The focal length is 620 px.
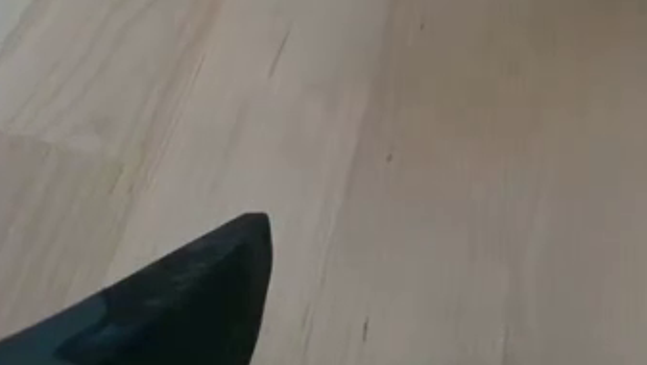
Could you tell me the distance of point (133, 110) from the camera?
0.163 m

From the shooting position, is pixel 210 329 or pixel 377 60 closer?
pixel 210 329

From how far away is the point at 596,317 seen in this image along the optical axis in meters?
0.153

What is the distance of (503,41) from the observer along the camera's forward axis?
18.7cm

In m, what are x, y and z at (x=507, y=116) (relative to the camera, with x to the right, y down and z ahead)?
(0.054, -0.019, 0.175)

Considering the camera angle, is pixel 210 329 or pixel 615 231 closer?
pixel 210 329

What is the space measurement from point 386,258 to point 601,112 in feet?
0.274

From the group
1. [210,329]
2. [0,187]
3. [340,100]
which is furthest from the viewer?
[340,100]

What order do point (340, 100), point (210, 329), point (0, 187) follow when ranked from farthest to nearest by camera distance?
1. point (340, 100)
2. point (0, 187)
3. point (210, 329)

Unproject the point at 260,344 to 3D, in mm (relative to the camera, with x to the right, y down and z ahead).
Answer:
(-13, 35, 142)

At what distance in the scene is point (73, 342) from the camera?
0.228 feet

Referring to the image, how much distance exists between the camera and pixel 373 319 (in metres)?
0.147

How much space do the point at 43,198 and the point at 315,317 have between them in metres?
0.068

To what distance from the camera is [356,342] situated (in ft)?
0.474

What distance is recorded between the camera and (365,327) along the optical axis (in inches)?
5.75

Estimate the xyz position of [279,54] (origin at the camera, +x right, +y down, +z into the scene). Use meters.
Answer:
(-0.012, -0.036, 0.175)

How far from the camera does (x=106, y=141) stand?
15.9cm

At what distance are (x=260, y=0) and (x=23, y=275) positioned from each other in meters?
0.094

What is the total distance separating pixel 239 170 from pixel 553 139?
8.9cm

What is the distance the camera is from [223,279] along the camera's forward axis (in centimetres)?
9.0

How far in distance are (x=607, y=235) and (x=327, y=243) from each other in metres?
0.077

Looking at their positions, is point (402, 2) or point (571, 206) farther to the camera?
point (402, 2)

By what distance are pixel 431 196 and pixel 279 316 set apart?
0.049m
